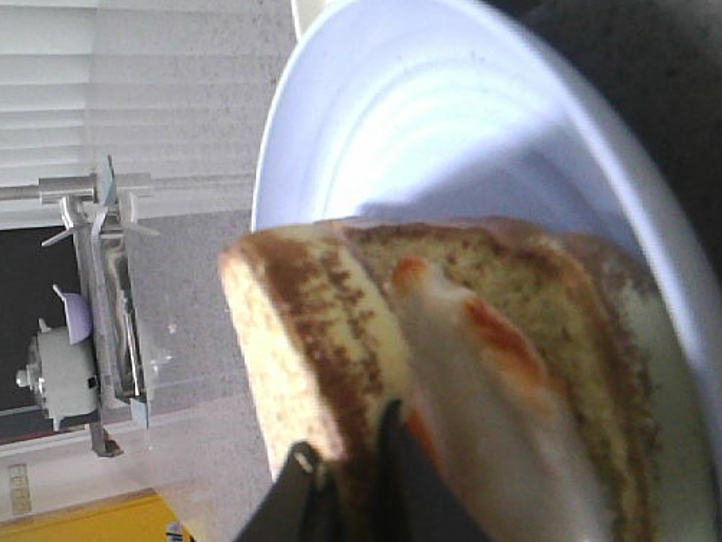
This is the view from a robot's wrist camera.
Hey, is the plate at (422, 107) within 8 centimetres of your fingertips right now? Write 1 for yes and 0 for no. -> 0
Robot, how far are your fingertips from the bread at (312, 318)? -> About 1.2 inches
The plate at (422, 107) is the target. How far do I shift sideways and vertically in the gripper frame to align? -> 0.7 inches to the right / 2.1 inches up
